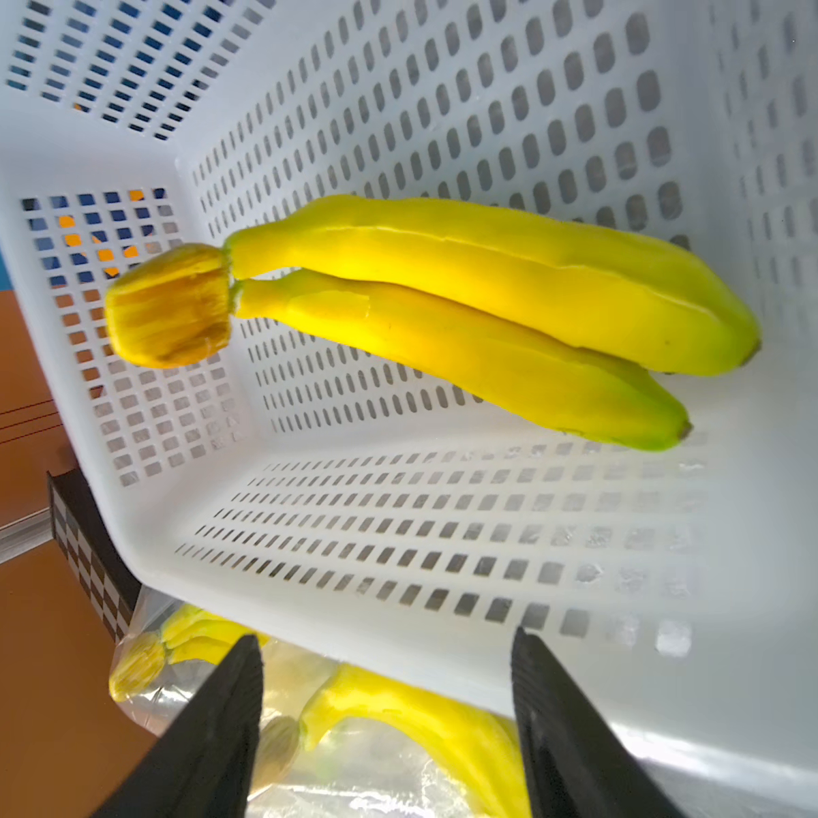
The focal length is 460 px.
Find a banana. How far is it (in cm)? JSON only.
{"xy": [573, 390], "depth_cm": 13.9}
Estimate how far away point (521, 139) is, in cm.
16.9
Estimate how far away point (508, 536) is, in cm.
15.0
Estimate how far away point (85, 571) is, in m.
0.640
